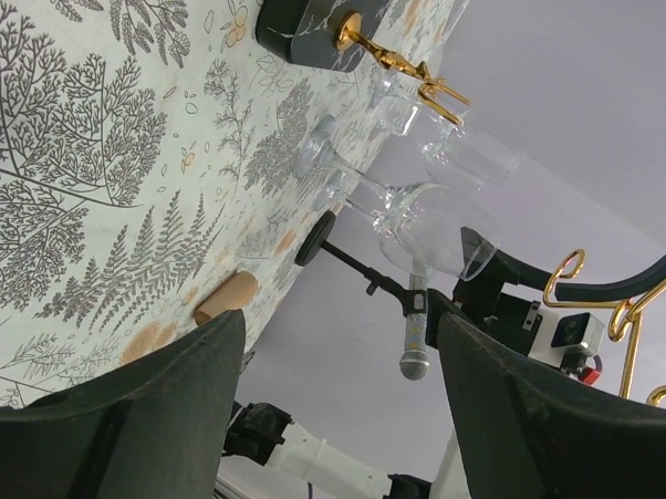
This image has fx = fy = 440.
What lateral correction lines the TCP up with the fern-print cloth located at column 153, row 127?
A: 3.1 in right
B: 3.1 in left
B
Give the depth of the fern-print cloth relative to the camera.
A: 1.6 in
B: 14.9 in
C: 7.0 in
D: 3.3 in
C
